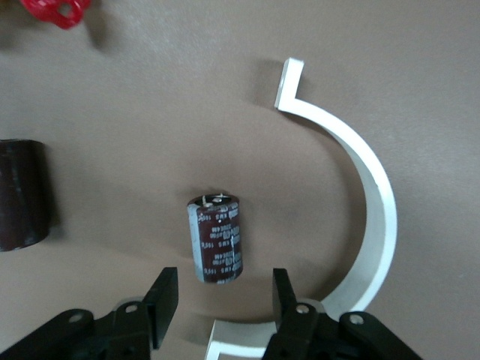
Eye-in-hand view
[INFO] grip width for the dark brown electrolytic capacitor: 0.028 m
[INFO] d(the dark brown electrolytic capacitor at pixel column 217, row 238, the larger dark cylinder at pixel column 23, row 194): 0.116 m
[INFO] longest side of the dark brown electrolytic capacitor: 0.052 m
